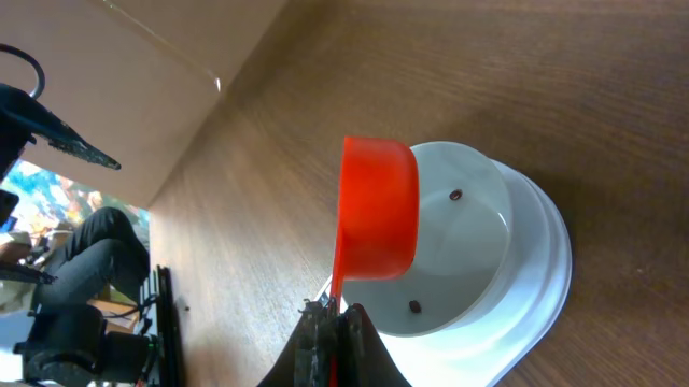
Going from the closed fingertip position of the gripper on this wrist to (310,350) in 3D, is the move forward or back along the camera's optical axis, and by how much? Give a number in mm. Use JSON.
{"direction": "back", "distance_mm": 29}

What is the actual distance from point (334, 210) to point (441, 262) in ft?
0.611

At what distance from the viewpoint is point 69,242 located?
1.613 meters

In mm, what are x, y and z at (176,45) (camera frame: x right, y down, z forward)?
(-396, -353, 830)

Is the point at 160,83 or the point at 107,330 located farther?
the point at 160,83

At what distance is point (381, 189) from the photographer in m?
0.137

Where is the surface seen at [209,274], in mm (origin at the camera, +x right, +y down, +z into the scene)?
(-205, 127, 542)

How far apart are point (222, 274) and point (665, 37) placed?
0.536 meters

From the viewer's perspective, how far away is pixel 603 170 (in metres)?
0.229

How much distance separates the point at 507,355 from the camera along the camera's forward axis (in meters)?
0.201

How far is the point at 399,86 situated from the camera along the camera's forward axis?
418 mm

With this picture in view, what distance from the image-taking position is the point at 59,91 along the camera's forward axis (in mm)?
773

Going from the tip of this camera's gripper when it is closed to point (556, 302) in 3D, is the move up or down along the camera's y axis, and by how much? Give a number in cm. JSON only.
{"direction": "down", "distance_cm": 2.7}

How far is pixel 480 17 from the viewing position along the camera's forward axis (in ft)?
1.221

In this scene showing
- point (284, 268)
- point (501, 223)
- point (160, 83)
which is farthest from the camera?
point (160, 83)

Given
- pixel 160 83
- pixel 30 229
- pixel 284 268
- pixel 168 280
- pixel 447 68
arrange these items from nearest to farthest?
pixel 447 68 → pixel 284 268 → pixel 168 280 → pixel 160 83 → pixel 30 229

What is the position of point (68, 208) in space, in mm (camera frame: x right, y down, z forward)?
(-1911, 106, 2422)

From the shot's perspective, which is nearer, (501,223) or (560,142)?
(501,223)

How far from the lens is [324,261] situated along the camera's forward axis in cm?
37.5

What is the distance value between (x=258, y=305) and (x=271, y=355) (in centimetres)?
6.9

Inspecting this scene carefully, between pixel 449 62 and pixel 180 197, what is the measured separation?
2.187ft

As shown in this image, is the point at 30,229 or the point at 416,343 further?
the point at 30,229

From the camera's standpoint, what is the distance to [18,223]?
2292mm

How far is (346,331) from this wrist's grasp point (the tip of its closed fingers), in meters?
0.021

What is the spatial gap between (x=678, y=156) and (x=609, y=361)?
12.6 centimetres

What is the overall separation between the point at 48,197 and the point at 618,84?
302.8 centimetres

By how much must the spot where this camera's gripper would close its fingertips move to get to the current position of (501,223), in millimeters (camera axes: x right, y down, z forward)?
(96, -17, 115)
